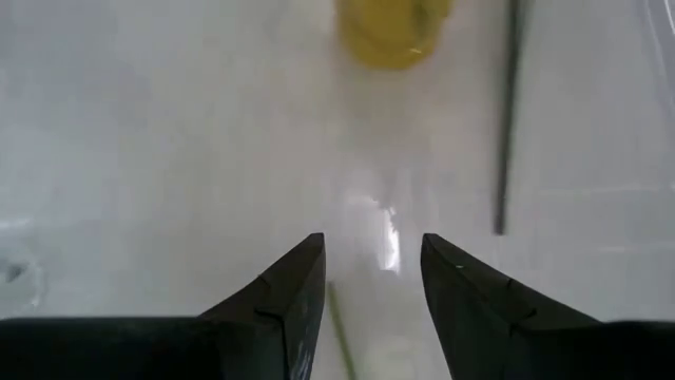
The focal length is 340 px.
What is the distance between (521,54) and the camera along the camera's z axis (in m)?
0.211

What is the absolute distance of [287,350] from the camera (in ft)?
0.197

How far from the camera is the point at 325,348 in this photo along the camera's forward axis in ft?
0.559

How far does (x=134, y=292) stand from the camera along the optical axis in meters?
0.173

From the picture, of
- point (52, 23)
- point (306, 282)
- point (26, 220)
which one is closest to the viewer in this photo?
point (306, 282)

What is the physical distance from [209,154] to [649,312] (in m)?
0.252

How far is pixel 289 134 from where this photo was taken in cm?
19.5

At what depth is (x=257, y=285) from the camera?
2.72 inches

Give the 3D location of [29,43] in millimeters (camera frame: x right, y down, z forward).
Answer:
(-187, -88, 202)

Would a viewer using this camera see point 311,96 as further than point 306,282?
Yes

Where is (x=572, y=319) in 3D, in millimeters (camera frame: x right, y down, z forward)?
(40, 22, 58)

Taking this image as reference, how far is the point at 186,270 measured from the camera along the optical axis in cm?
17.7

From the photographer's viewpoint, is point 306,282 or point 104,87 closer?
point 306,282

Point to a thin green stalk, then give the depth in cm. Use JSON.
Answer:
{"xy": [340, 327], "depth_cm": 17.3}

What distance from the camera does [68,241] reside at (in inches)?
7.00

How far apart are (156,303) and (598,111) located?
10.76 inches

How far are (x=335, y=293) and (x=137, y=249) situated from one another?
107 millimetres

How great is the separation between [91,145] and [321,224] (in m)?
0.137
